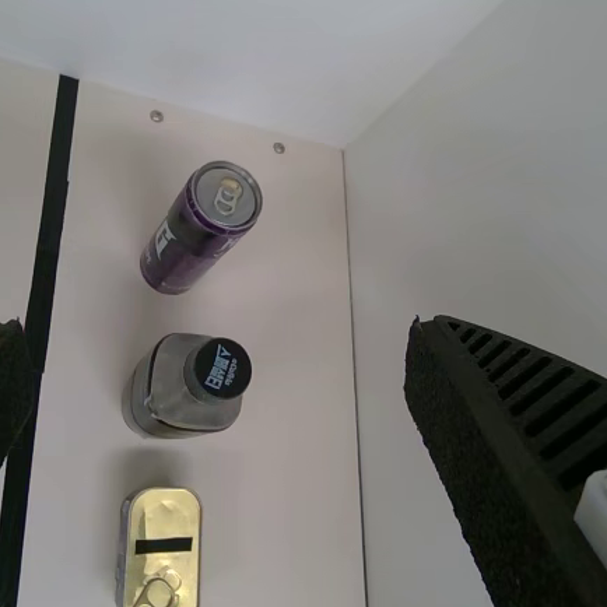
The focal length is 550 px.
Q1. How wide does the black-and-purple drink can measure, in mm?
A1. 52

